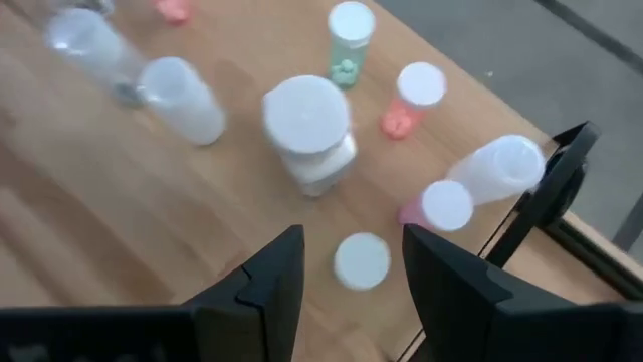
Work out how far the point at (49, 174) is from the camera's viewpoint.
The camera is 364 mm from the point at (49, 174).
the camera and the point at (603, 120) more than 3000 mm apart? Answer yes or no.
no
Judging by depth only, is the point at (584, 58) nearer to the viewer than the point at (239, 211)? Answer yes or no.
no
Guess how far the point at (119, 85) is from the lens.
Its depth is about 221 mm.
